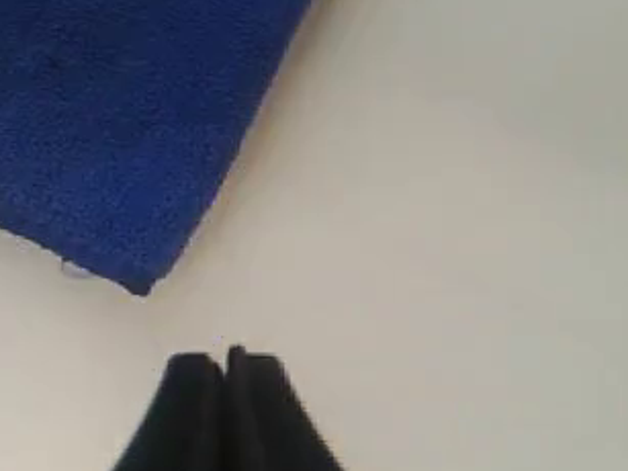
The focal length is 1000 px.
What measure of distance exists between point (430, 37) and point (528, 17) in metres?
0.023

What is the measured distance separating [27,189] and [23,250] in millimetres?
21

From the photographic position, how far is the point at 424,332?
0.773 ft

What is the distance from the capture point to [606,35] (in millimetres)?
234

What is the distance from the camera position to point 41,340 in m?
0.221

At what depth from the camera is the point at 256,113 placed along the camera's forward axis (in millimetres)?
220

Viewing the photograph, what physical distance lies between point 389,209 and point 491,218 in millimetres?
24

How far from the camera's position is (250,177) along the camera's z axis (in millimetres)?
222

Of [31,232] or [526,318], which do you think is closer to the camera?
[31,232]

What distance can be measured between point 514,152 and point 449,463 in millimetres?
73

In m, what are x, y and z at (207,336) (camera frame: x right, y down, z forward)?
(-0.024, 0.023, 0.227)

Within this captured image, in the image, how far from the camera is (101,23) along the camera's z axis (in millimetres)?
199

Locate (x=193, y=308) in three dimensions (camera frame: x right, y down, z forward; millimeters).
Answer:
(-27, 16, 225)

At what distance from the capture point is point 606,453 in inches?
9.80

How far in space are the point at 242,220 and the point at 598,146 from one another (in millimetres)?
83

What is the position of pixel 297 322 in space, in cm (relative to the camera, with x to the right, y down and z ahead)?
(-0.4, 2.0, 23.0)

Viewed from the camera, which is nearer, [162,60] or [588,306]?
[162,60]

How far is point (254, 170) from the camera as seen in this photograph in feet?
0.729

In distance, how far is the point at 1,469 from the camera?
0.224 metres

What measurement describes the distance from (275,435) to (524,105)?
0.153 metres
